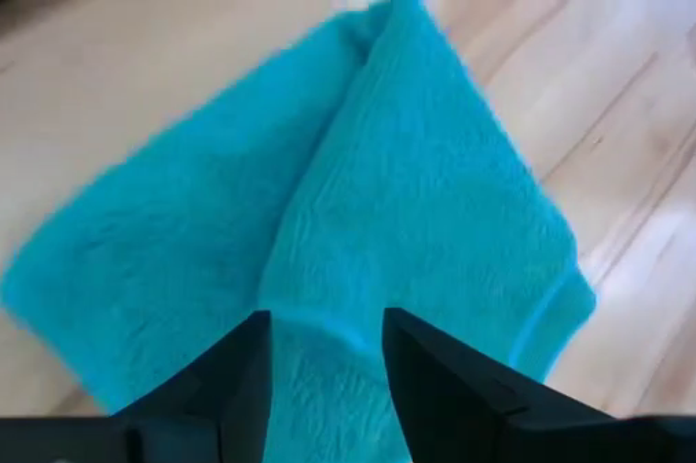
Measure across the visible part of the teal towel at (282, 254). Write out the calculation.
Physical size ≈ 13.0 cm
Endpoints: (187, 118), (396, 418)
Size in pixels = sqrt((396 - 187)^2 + (418 - 118)^2) = 366 px
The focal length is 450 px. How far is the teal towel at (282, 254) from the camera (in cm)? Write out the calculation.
Distance from the camera = focal length * physical size / size in pixels = 450 * 13.0 / 366 = 16.0 cm
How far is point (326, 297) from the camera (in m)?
0.145
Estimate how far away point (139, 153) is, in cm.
13.5
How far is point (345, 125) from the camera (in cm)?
14.8
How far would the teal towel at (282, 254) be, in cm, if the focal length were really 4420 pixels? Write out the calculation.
Distance from the camera = focal length * physical size / size in pixels = 4420 * 13.0 / 366 = 157.0 cm
